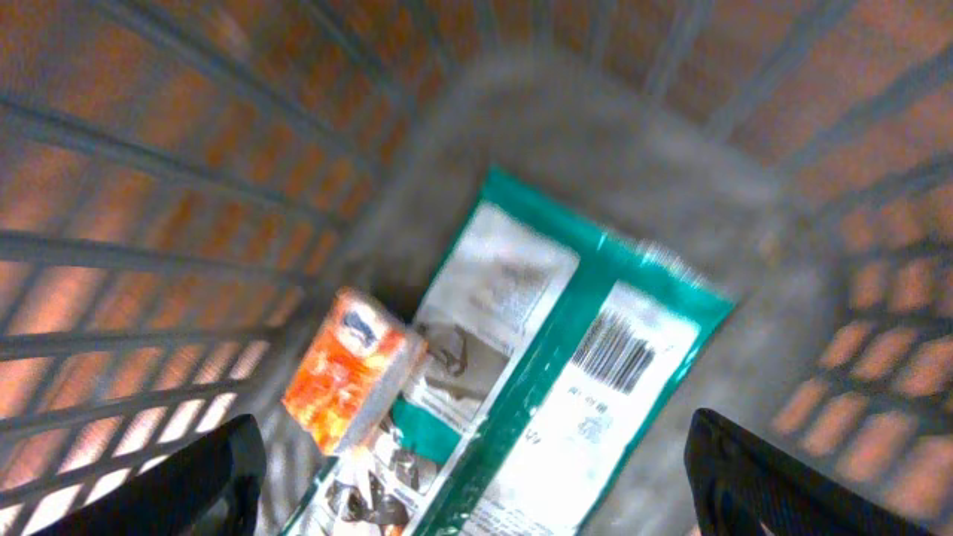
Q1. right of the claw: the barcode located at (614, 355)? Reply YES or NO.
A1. YES

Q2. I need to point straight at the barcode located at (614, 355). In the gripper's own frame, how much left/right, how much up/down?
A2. Move the gripper 7.0 cm right and 7.6 cm down.

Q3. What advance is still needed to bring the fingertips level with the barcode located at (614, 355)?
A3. 13.2 cm more.

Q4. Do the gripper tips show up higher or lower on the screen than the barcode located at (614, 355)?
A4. In the camera image, the gripper tips appear lower than the barcode located at (614, 355).

